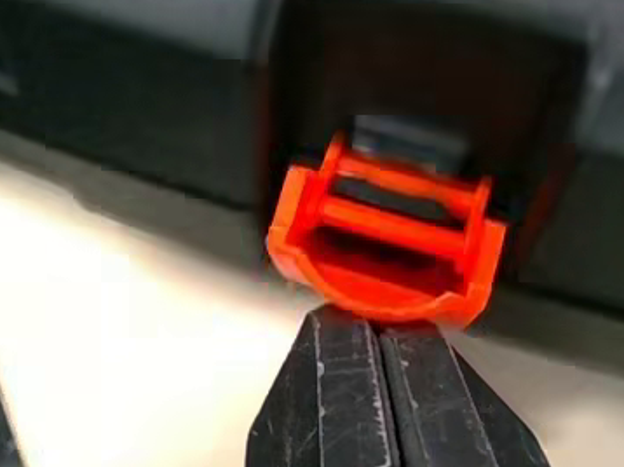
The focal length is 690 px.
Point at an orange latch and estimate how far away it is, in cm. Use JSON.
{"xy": [382, 232], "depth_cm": 9.2}
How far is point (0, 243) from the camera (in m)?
0.141
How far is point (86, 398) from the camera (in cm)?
12.7
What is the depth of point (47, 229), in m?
0.142
